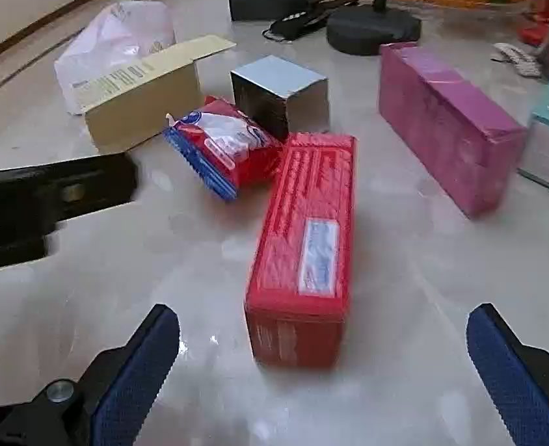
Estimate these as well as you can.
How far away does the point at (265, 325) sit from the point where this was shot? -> Roughly 0.138 m
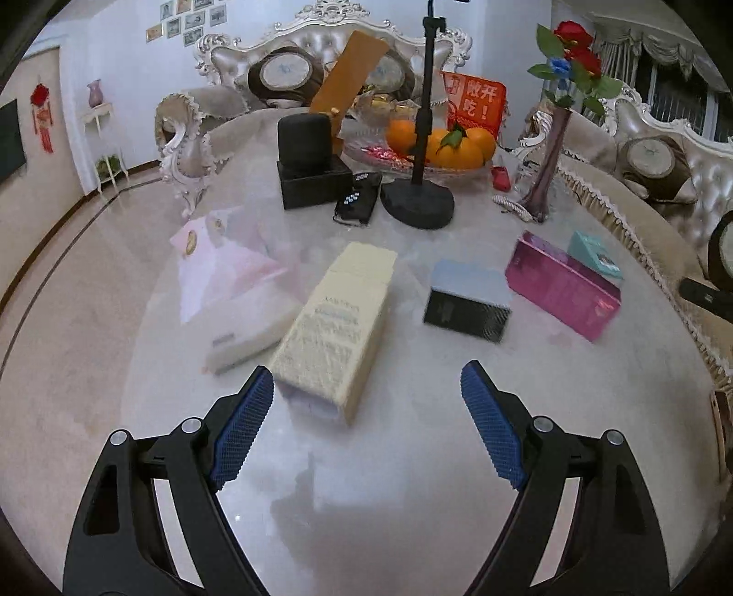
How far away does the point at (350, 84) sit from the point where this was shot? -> Roughly 0.444 m
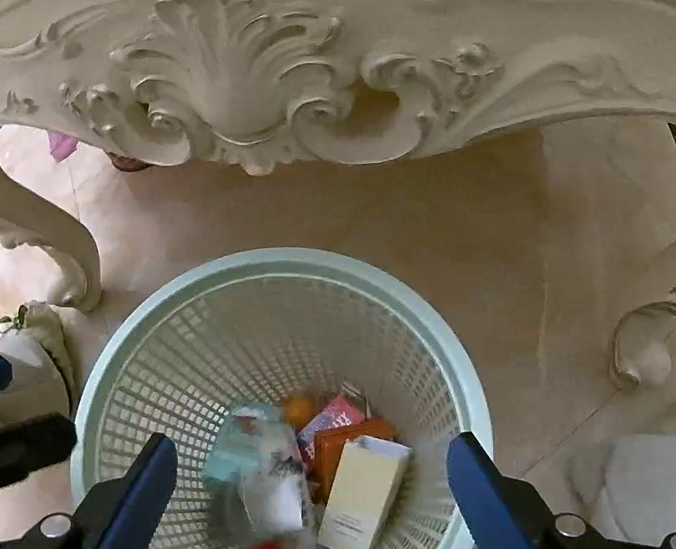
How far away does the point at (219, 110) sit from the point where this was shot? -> Roughly 0.213 m
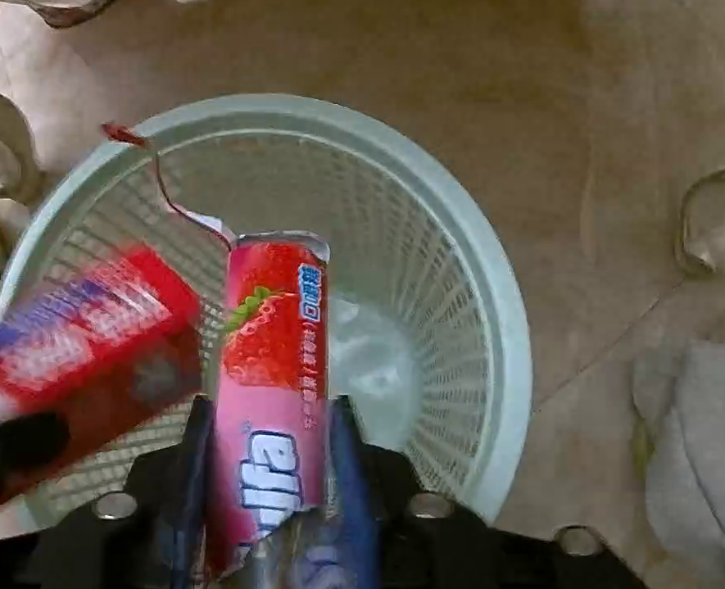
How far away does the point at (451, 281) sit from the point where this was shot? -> Roughly 0.223 m
